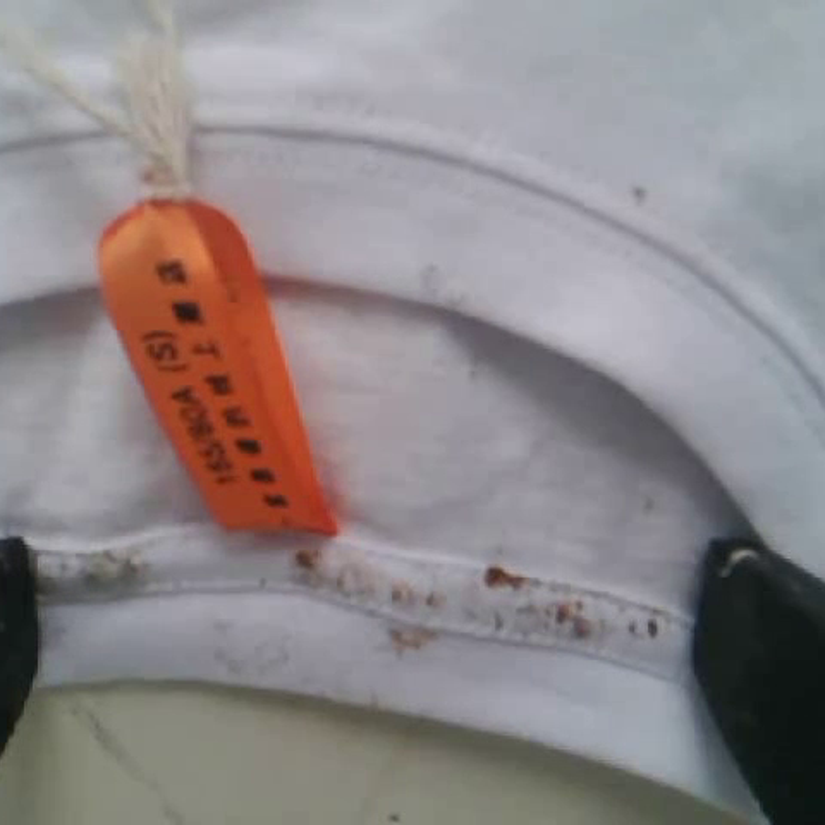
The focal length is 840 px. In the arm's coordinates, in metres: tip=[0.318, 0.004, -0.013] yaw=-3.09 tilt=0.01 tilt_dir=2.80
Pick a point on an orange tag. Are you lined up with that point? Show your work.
Orange tag: at (219, 368)
Spot straight below the gripper: (372, 594)
Gap right in the image ≈ -0.018 m
Gap up in the image ≈ 0.039 m
Image right, in the arm's axes = (cos(yaw), sin(yaw)) = (cos(-3.09), sin(-3.09)) = (-0.999, -0.052)
Image up, in the arm's axes = (-sin(yaw), cos(yaw)) = (0.052, -0.999)
Move = gap right × image right + gap up × image up = -0.018 × (-0.999, -0.052) + 0.039 × (0.052, -0.999) = (0.020, -0.038) m
New position = tip + move = (0.318, 0.004) + (0.020, -0.038) = (0.338, -0.034) m
Length of the move = √(0.020² + (-0.038)²) = 0.043 m
Lined up (within 0.02 m)? 0.043 ≥ 0.02, so no
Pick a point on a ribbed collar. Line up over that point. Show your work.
Ribbed collar: at (537, 232)
Spot straight below the gripper: (372, 594)
Gap right in the image ≈ 0.020 m
Gap up in the image ≈ 0.052 m
Image right, in the arm's axes = (cos(yaw), sin(yaw)) = (cos(-3.09), sin(-3.09)) = (-0.999, -0.052)
Image up, in the arm's axes = (-sin(yaw), cos(yaw)) = (0.052, -0.999)
Move = gap right × image right + gap up × image up = 0.020 × (-0.999, -0.052) + 0.052 × (0.052, -0.999) = (-0.017, -0.053) m
New position = tip + move = (0.318, 0.004) + (-0.017, -0.053) = (0.301, -0.049) m
Length of the move = √((-0.017)² + (-0.053)²) = 0.056 m
Already lined up (within 0.02 m)? 0.056 ≥ 0.02, so no
